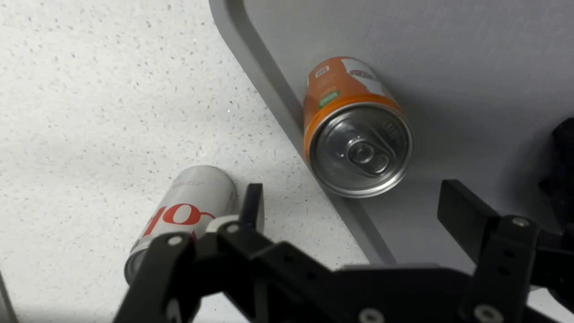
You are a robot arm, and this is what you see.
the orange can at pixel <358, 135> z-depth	16.1 cm
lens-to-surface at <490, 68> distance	24.6 cm
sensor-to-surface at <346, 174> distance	17.2 cm
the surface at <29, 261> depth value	35.0 cm
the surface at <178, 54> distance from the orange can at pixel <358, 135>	16.1 cm
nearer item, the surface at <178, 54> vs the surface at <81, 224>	The surface at <178, 54>
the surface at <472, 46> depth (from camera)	23.9 cm
